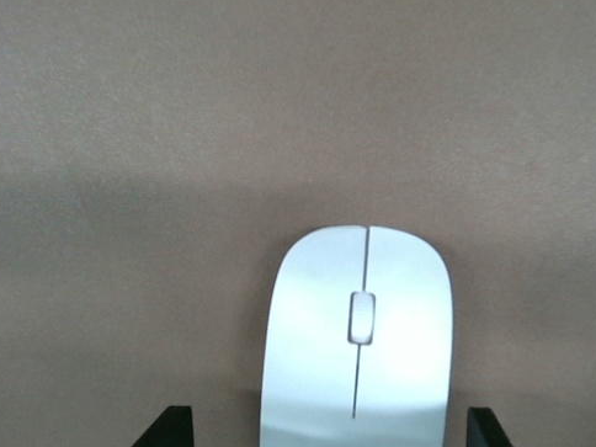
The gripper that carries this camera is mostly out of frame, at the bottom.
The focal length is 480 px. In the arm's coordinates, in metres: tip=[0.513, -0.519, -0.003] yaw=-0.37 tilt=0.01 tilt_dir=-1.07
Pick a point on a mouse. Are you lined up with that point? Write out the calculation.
Mouse: at (354, 395)
Spot straight below the gripper: (329, 436)
Error right in the picture ≈ 0.009 m
Error up in the picture ≈ 0.025 m
Picture right, in the arm's axes = (cos(yaw), sin(yaw)) = (cos(-0.37), sin(-0.37)) = (0.932, -0.362)
Picture up, in the arm's axes = (-sin(yaw), cos(yaw)) = (0.362, 0.932)
Move = error right × picture right + error up × picture up = 0.009 × (0.932, -0.362) + 0.025 × (0.362, 0.932) = (0.017, 0.020) m
New position = tip + move = (0.513, -0.519) + (0.017, 0.020) = (0.530, -0.499) m
Distance to move = √(0.017² + 0.020²) = 0.026 m
Lined up (within 0.02 m)? 0.026 ≥ 0.02, so no
